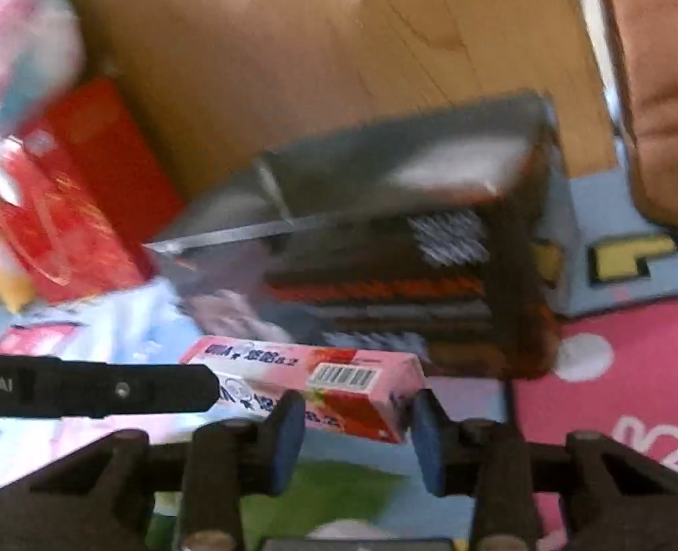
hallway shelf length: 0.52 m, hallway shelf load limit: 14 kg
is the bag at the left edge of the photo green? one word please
red
What's the distance from my viewpoint to point [514, 272]?
15.8 centimetres, roughly.
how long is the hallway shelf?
0.52 m
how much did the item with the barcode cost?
i can't tell its price from the photo.
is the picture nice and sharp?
no, it's fairly blurry, especially in the background.
Could you estimate how far the spot at [314, 389] is from the camera?
13.3 centimetres, roughly.
